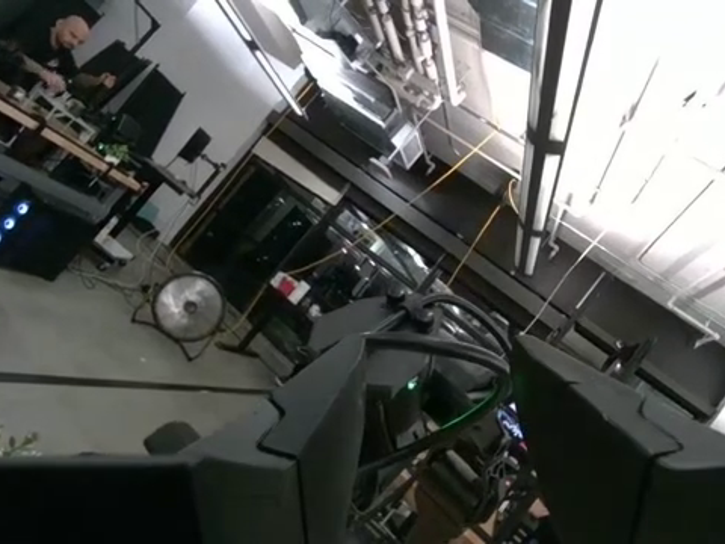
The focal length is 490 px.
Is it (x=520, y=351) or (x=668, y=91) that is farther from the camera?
(x=668, y=91)

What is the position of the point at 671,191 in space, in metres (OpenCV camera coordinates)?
(1.872, -0.491, 2.824)

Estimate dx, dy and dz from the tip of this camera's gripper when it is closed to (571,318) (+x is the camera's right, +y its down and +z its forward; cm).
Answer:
(177.2, 37.4, 394.8)

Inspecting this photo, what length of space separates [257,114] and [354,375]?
481.2cm

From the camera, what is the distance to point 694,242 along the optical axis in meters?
3.111

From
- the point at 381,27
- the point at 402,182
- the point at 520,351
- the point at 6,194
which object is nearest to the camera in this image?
the point at 520,351

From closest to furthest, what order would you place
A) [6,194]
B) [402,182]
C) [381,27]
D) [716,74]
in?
1. [716,74]
2. [6,194]
3. [381,27]
4. [402,182]

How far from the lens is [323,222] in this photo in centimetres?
439.3

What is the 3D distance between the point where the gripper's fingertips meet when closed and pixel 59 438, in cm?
198.4

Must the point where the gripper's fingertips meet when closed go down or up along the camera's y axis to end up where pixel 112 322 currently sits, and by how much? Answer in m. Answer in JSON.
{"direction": "down", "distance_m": 0.259}

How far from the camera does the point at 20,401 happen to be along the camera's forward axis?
5.750 ft

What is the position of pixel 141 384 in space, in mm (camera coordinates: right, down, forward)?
(-1051, 538, 2397)

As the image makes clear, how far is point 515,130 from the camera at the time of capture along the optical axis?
340.2 cm

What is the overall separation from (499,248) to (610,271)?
38.06 inches

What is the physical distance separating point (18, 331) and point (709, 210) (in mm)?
3604

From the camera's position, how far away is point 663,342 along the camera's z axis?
392.9 cm

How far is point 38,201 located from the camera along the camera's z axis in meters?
2.434

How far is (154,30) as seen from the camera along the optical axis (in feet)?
12.103

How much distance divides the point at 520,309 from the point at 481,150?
1405 millimetres

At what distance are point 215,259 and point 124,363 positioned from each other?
201.1 cm

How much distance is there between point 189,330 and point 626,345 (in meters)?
3.447

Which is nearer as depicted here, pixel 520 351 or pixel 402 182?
pixel 520 351

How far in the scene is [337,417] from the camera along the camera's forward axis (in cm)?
7.6

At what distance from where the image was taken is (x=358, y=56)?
139.35 inches

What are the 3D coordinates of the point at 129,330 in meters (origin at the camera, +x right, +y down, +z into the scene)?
(-1.296, 0.326, 2.812)

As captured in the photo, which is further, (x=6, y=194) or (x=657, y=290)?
(x=657, y=290)

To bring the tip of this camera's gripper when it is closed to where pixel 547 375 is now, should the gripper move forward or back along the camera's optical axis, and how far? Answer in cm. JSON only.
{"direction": "back", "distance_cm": 2.5}
